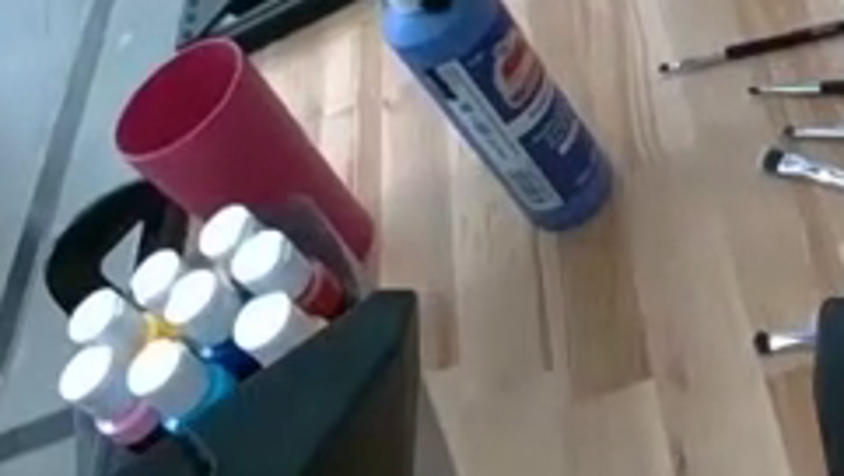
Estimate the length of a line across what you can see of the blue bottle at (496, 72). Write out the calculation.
Actual size ≈ 4.5 cm
Edges: (445, 111), (526, 50)
Apparent size = sqrt((526 - 445)^2 + (111 - 50)^2) = 101 px
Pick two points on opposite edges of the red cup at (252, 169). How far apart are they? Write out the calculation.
Actual size ≈ 6.3 cm
Edges: (194, 216), (298, 133)
Apparent size = sqrt((298 - 194)^2 + (216 - 133)^2) = 133 px
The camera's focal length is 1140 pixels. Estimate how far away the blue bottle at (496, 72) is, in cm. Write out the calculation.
Distance from the camera = focal length * actual size / apparent size = 1140 * 4.5 / 101 = 50.8 cm
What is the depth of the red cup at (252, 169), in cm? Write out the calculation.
Distance from the camera = focal length * actual size / apparent size = 1140 * 6.3 / 133 = 54.0 cm
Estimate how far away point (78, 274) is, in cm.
68.9
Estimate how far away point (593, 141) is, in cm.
54.9
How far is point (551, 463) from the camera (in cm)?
47.1
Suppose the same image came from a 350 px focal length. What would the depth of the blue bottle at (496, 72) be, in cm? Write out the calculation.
Distance from the camera = focal length * actual size / apparent size = 350 * 4.5 / 101 = 15.6 cm
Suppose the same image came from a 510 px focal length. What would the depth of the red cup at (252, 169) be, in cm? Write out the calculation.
Distance from the camera = focal length * actual size / apparent size = 510 * 6.3 / 133 = 24.2 cm
